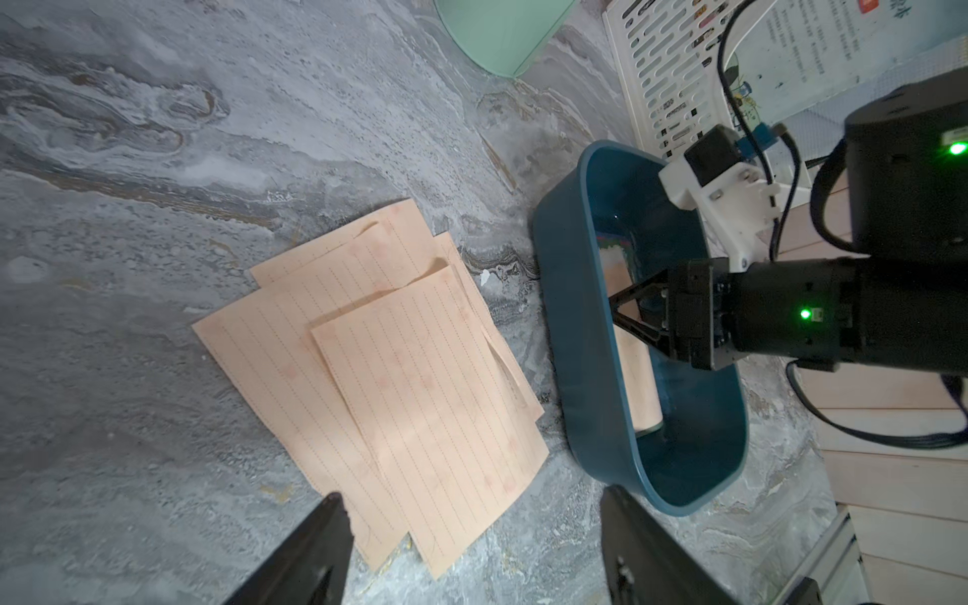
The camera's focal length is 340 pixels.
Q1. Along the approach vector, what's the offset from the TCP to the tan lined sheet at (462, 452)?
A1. approx. 8.6 cm

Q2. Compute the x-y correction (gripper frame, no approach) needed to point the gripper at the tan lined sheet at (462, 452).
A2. left: 0.8 cm, down: 7.9 cm

